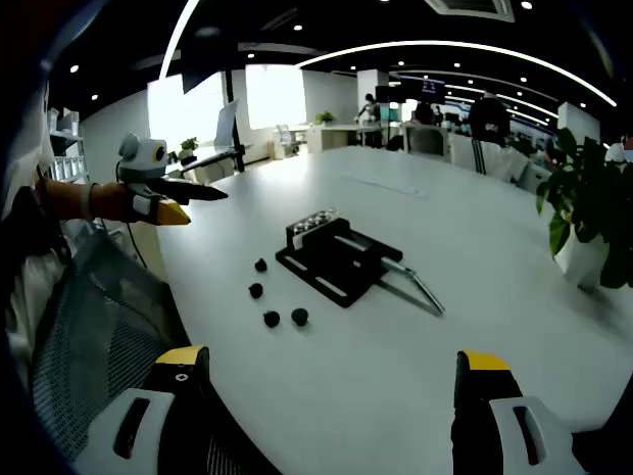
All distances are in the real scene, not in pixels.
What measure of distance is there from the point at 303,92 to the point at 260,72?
4.107ft

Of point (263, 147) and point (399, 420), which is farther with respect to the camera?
point (263, 147)

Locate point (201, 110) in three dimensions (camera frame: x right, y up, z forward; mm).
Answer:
(-2335, 2580, 3388)

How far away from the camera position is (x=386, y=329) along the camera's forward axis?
0.214 metres

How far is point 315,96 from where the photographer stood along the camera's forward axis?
481.3 centimetres

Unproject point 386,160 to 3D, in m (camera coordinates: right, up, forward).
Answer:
(0.303, 0.339, 0.875)

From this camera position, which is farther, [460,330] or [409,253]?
[409,253]

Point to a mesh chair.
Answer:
[102,328]

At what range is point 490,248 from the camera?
31.2cm

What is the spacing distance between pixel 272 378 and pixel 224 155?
0.974 meters

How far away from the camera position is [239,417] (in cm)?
13.8

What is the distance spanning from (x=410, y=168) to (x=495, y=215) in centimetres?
41.8

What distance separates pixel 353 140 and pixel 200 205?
390.0 centimetres

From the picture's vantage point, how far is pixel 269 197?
1.865 feet

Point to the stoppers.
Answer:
(272, 320)

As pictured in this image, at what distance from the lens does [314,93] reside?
476.8 cm

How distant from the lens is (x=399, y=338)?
0.662 feet

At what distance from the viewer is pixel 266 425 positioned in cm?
13.3

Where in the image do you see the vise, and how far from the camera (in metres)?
[341, 257], 0.291 metres

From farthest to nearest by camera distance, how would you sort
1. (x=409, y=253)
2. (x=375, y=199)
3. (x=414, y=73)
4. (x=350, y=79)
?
(x=350, y=79) > (x=414, y=73) > (x=375, y=199) > (x=409, y=253)
